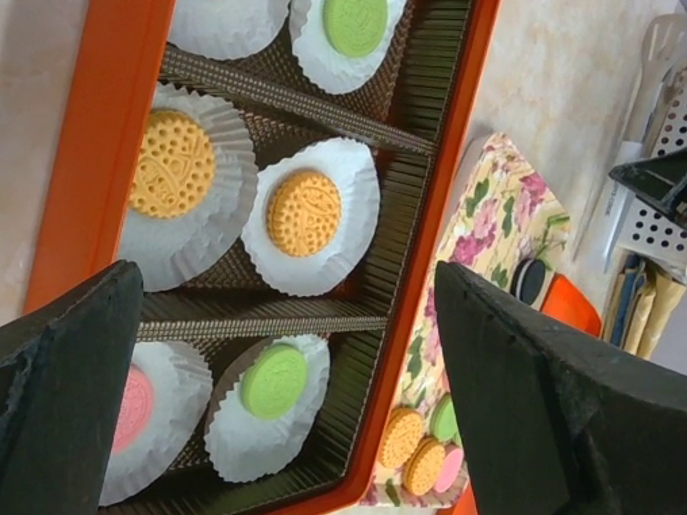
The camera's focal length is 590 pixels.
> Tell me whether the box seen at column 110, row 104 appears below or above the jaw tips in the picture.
above
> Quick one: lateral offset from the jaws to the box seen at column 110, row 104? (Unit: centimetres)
6.2 left
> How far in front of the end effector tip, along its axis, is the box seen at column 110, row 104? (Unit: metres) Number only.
0.076
